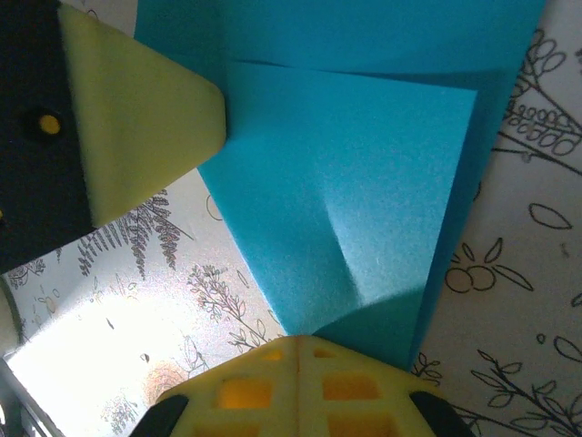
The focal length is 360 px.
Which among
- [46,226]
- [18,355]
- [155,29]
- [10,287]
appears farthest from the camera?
[18,355]

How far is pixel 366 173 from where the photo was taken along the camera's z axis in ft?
0.236

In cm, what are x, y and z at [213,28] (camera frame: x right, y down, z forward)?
(-1.9, -4.5, 8.5)

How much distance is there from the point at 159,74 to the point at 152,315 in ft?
0.311

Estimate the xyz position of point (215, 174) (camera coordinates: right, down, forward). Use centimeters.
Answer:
(-2.1, -1.2, 9.4)

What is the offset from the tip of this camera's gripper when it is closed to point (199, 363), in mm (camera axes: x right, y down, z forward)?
(-34, 15, 29)

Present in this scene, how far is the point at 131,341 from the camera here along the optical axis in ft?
0.478

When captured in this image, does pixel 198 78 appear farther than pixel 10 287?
No

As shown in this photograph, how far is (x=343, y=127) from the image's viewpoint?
0.073 metres

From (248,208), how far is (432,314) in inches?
1.95

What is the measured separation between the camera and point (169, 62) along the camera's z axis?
6.9cm

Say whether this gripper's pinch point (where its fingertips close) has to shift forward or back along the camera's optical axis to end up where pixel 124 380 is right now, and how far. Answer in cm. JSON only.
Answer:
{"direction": "forward", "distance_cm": 6.5}

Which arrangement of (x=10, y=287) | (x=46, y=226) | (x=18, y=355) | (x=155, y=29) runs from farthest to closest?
(x=18, y=355)
(x=10, y=287)
(x=155, y=29)
(x=46, y=226)

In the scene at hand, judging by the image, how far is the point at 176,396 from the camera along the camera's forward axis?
6.3 cm

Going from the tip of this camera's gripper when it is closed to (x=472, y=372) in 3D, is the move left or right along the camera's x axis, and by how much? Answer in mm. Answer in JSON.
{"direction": "right", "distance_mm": 35}

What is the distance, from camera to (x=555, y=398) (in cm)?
6.4

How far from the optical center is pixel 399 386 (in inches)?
2.55

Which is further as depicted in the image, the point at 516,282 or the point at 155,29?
the point at 155,29

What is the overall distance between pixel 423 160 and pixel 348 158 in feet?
0.049

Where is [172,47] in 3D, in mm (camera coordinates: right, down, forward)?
(-32, -45, 93)

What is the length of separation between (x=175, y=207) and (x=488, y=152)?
8.6cm

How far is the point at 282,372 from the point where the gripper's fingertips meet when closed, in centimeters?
2.4

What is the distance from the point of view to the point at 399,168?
68 mm

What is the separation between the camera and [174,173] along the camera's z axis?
74 mm

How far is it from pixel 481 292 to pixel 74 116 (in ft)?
0.254

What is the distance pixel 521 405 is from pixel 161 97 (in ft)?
0.299

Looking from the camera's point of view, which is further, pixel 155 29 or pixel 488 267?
pixel 155 29
